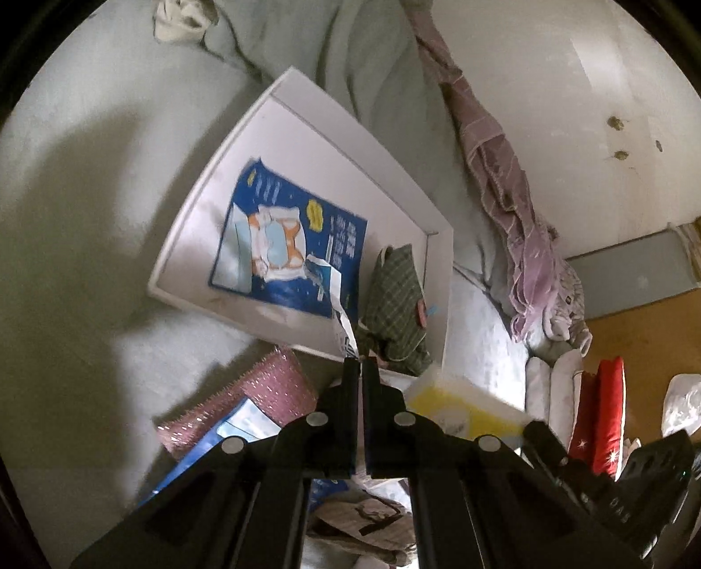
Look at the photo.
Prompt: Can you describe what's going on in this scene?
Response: A black gripper reaches over a grey fabric surface, with a thin printed strip at its tips. Beyond it is an open white box holding a flat printed packet and a dark checked cloth item, while more small packets and pouches lie nearby. Rumpled fabric and a pale wall fill the background.

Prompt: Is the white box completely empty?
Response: No, it has items in it.

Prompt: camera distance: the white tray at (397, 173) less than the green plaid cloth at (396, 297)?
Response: no

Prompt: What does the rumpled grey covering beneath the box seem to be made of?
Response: Soft woven fabric, like a bedsheet.

